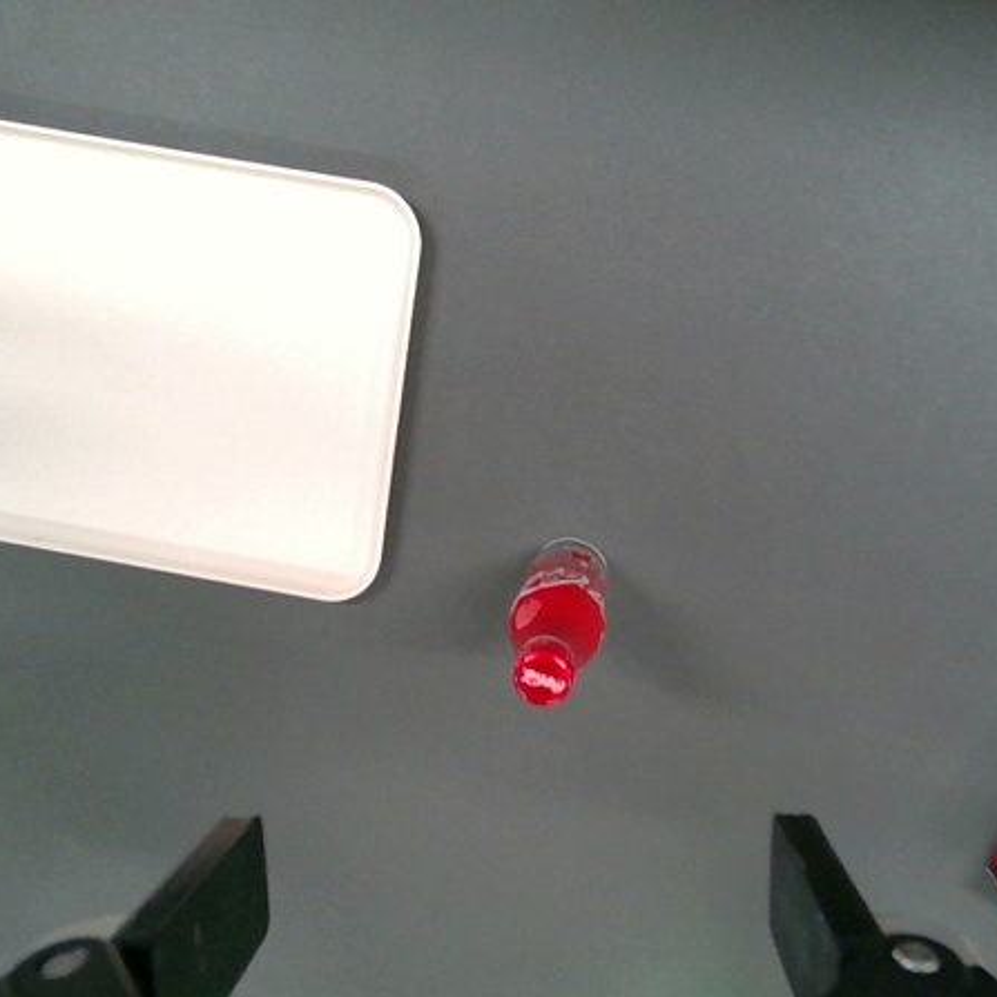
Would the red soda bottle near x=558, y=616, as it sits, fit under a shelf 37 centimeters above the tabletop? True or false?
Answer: True.
